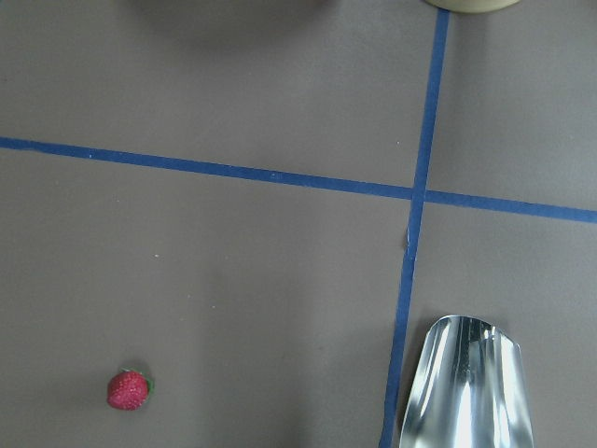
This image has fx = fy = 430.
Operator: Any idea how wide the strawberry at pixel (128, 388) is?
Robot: 3 cm
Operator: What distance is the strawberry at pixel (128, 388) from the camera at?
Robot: 35 cm
